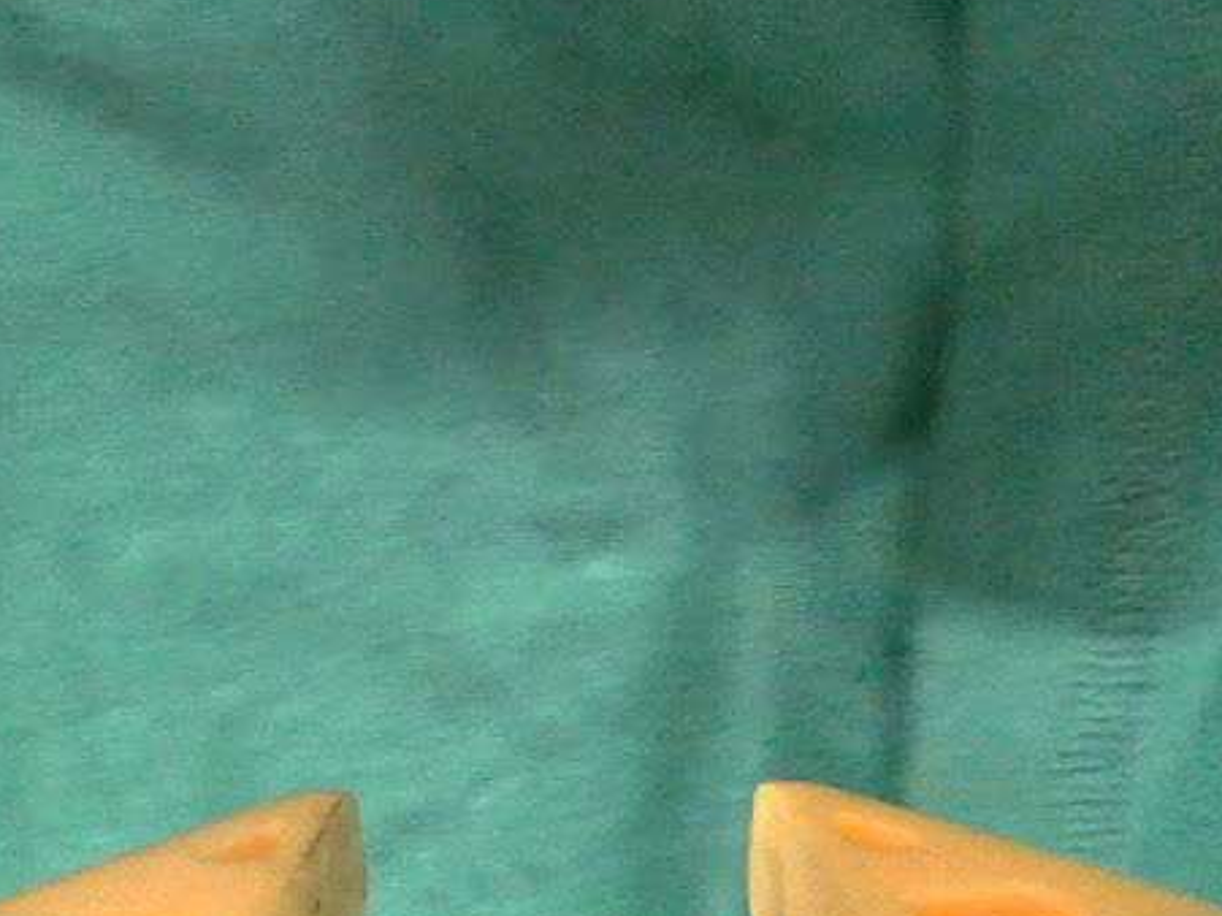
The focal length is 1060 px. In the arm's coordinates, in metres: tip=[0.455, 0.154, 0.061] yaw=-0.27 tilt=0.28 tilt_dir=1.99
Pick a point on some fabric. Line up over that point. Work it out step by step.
Fabric: at (545, 318)
Where the gripper would land: (614, 639)
Error right in the picture ≈ -0.008 m
Error up in the picture ≈ 0.041 m
Picture right, in the arm's axes = (cos(yaw), sin(yaw)) = (cos(-0.27), sin(-0.27)) = (0.964, -0.267)
Picture up, in the arm's axes = (-sin(yaw), cos(yaw)) = (0.267, 0.964)
Move = error right · picture right + error up · picture up = -0.008 · (0.964, -0.267) + 0.041 · (0.267, 0.964) = (0.003, 0.042) m
New position = tip + move = (0.455, 0.154) + (0.003, 0.042) = (0.458, 0.196) m
Distance to move = √(0.003² + 0.042²) = 0.042 m
Lined up to begin with (within 0.02 m)? 0.042 ≥ 0.02, so no
